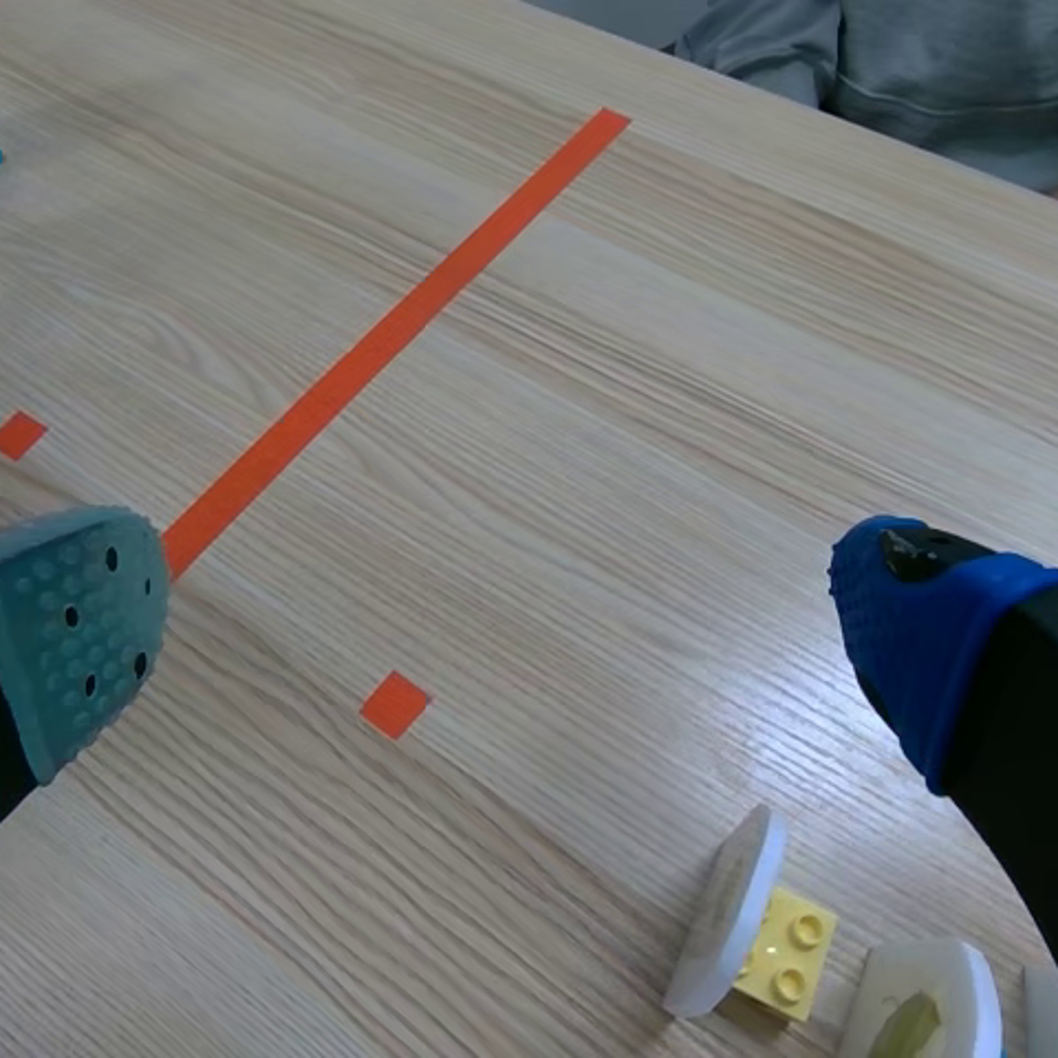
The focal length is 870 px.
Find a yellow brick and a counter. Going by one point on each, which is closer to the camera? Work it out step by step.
Yellow brick: pixel (792, 955), depth ≈ 25.6 cm
Counter: pixel (743, 441), depth ≈ 36.9 cm
Comparison: 25.6 < 36.9
Closer to the camera: yellow brick
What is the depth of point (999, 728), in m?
0.089
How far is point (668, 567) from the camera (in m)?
0.340
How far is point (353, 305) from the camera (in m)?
0.409
